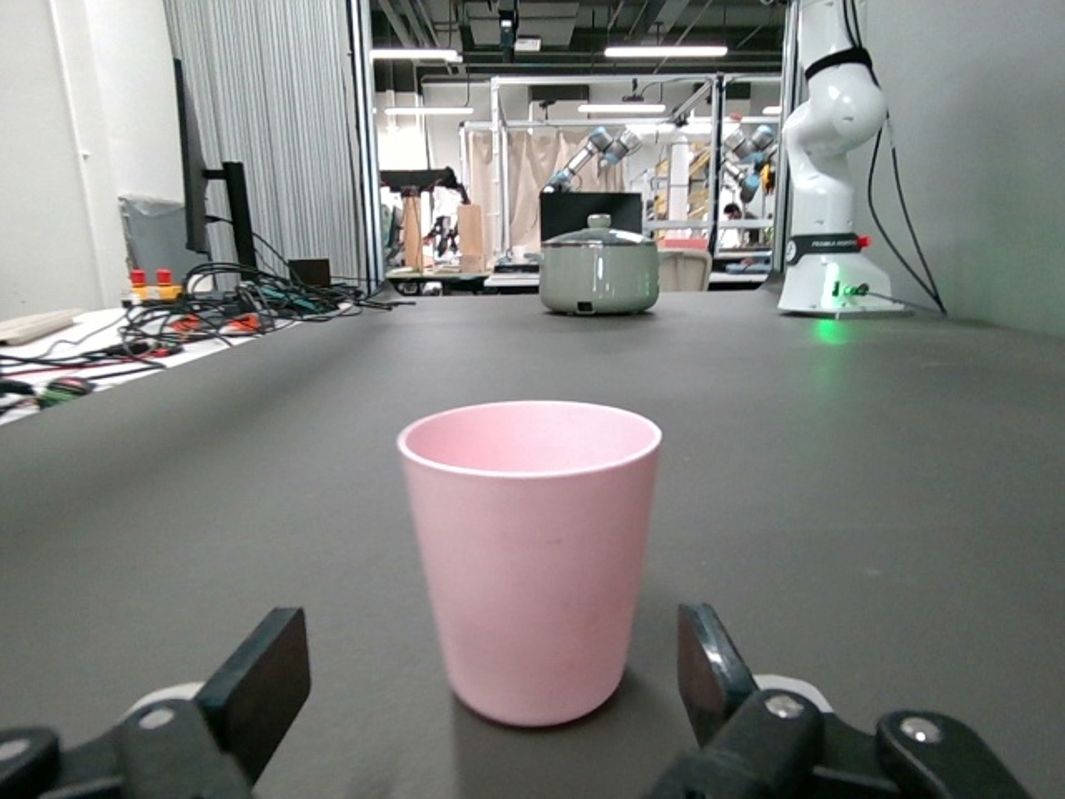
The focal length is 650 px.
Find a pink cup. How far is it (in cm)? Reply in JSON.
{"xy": [530, 491], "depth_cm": 15.5}
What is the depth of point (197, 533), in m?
0.316
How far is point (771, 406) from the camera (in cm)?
53.9
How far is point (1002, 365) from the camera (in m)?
0.690
